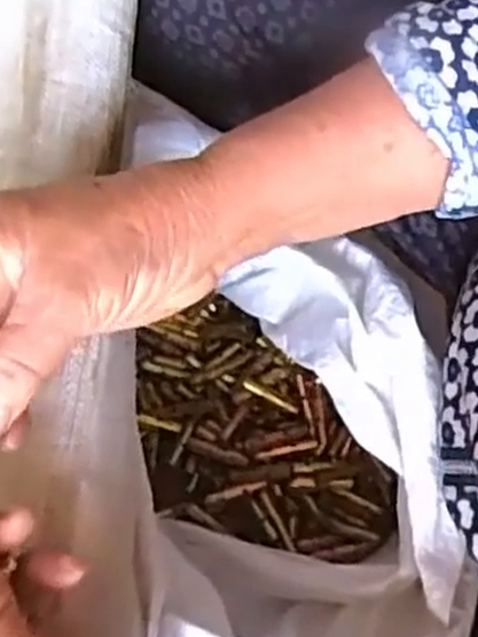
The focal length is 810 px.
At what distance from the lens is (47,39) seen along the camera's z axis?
372mm

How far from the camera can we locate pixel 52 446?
1.124 feet

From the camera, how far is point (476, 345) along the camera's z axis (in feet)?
1.196

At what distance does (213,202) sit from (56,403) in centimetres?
11.2

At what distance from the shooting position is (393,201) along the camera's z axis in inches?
12.49

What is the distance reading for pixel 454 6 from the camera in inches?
11.93

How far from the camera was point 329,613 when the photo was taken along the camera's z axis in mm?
462

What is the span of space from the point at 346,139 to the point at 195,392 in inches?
12.22

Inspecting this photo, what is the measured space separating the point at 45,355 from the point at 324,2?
22.6 centimetres

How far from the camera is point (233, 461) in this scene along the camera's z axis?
1.848ft

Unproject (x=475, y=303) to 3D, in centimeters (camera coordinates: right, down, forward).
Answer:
(11.0, -0.7, 37.2)

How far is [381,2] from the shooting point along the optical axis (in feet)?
1.261

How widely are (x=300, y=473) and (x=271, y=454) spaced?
2.3cm

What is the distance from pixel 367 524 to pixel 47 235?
0.350 meters

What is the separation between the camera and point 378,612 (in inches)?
17.16

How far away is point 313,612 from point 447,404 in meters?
0.153

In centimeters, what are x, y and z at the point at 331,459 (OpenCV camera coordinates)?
(6.2, 8.9, 55.1)

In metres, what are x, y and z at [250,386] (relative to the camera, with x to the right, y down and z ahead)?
(0.009, 0.043, 0.564)
